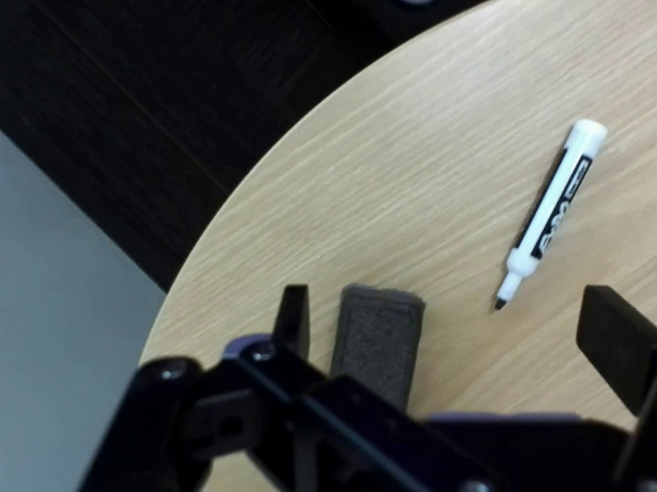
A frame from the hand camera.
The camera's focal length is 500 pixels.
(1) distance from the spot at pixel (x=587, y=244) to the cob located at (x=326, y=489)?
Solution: This photo doesn't show any cob.
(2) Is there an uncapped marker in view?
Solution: yes
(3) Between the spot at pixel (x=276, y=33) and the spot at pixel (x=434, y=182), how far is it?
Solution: about 0.832 m
